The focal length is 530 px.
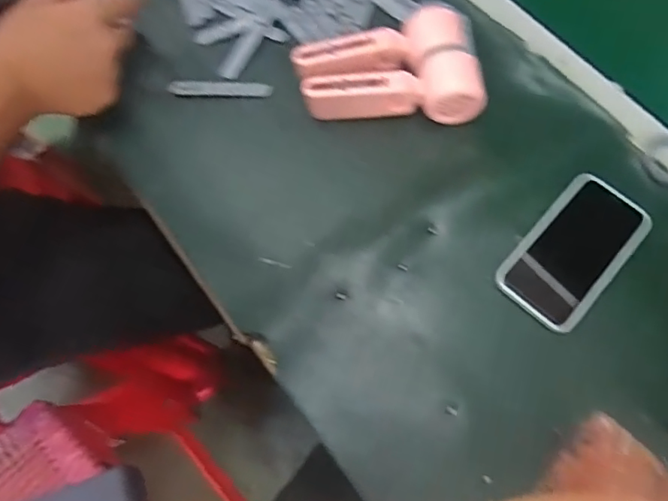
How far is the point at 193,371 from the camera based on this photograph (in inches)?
45.60

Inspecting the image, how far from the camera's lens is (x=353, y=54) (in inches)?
19.85

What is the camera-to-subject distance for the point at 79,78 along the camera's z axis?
48.2 centimetres

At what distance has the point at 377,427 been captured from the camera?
41.8cm

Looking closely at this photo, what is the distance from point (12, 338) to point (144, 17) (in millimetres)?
376

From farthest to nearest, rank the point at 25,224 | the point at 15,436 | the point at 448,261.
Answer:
the point at 15,436, the point at 25,224, the point at 448,261

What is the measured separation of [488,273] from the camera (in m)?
0.455

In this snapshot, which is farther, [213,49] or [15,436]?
[15,436]

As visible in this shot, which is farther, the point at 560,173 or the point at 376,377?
the point at 560,173

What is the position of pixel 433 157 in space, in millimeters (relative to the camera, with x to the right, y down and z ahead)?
(99, -92, 509)

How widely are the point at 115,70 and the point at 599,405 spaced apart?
1.684 feet

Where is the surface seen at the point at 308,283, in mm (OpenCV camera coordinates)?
(-20, 29, 469)

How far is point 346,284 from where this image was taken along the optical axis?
0.465 metres

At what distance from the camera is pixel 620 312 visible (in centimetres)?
42.7

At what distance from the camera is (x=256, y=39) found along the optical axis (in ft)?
1.857

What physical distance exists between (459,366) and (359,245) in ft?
0.451

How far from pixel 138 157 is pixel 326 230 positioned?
0.624ft

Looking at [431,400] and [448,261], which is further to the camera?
[448,261]

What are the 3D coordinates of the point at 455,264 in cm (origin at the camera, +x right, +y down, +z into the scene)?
(11.0, 1.2, 46.3)

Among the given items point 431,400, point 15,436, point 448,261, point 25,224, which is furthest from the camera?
point 15,436

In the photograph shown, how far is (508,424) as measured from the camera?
1.327 ft

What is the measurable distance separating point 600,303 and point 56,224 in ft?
1.761

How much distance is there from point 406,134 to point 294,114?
114 mm
